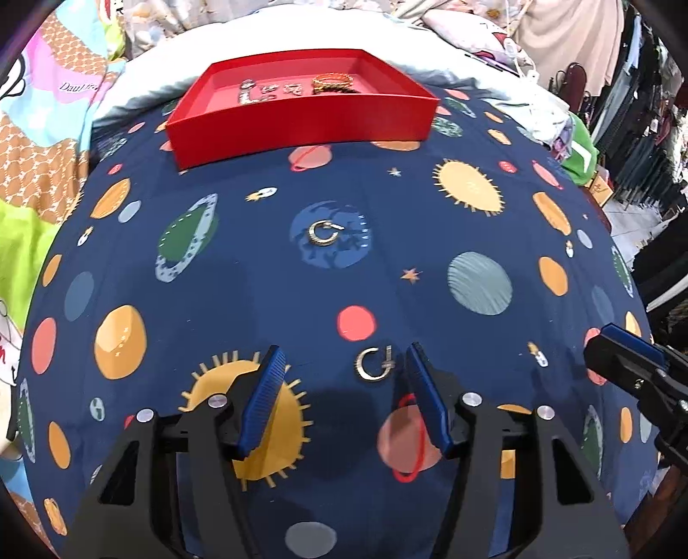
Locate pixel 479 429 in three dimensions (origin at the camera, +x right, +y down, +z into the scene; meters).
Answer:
(0.039, 0.043, 0.060)

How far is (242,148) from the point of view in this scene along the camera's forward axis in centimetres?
19.3

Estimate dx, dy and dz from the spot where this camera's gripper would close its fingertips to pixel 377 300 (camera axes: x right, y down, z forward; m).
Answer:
(0.018, -0.023, 0.014)

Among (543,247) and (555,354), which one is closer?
(555,354)

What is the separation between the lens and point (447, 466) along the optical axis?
100 millimetres

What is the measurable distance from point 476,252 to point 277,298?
13.4 cm

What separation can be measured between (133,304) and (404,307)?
0.168 meters

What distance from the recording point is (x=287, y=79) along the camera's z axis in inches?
12.16

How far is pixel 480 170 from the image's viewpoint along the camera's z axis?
8.63 inches

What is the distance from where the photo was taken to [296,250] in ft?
0.512

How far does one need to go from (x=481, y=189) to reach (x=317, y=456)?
0.765ft

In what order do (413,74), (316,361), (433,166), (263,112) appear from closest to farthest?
(316,361) → (263,112) → (433,166) → (413,74)

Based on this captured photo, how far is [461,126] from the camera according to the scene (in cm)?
27.0

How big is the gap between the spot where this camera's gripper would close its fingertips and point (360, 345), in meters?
0.008

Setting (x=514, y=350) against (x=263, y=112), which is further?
(x=263, y=112)

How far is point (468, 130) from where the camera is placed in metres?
0.266

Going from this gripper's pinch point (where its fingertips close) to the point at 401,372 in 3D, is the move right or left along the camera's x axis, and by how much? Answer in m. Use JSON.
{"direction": "right", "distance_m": 0.029}

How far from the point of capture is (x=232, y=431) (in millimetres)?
65

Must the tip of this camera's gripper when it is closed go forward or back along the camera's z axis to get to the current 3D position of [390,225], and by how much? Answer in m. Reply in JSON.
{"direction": "forward", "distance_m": 0.041}

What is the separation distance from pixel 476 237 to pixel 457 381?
12.4cm

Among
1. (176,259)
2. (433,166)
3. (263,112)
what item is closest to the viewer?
(176,259)

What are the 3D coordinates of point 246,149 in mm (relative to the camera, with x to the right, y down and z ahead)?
(-83, -111, 196)

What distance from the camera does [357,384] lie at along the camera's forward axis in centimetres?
12.1

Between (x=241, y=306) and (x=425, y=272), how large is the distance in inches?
4.29

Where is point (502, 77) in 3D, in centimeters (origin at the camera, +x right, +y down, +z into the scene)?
(42.0, -53.8, 45.2)

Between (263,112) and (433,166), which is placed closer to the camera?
(263,112)
